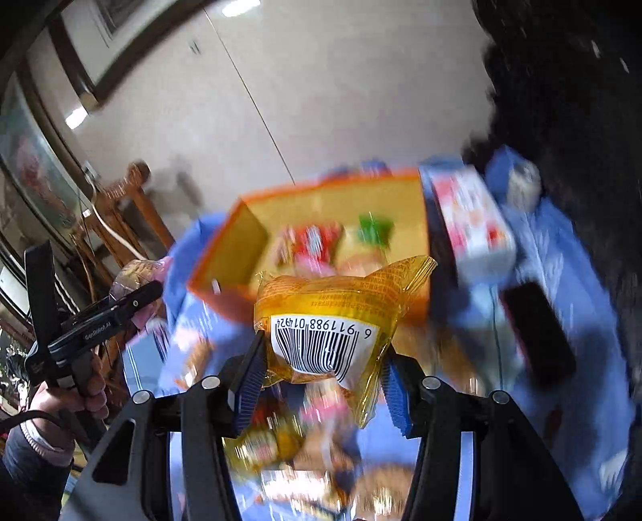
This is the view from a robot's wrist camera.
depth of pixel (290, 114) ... 42.2 cm
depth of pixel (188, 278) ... 57.2 cm
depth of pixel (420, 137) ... 42.6 cm
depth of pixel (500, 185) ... 35.1 cm
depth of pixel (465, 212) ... 28.8 cm
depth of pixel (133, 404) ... 5.3 cm
